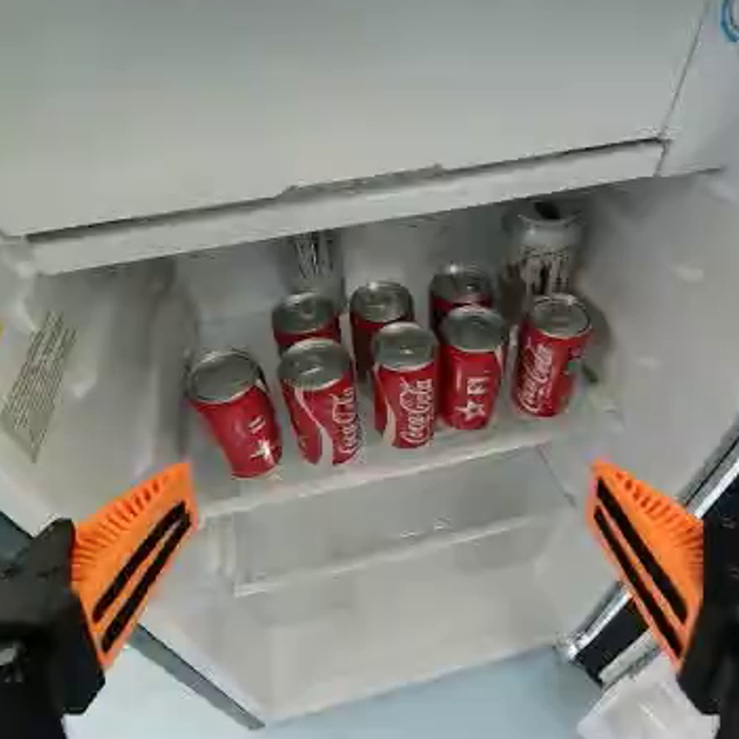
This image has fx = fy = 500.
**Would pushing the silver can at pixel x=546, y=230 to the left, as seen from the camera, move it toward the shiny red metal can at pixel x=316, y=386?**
yes

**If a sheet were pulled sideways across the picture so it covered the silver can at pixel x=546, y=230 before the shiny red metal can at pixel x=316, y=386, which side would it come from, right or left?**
right

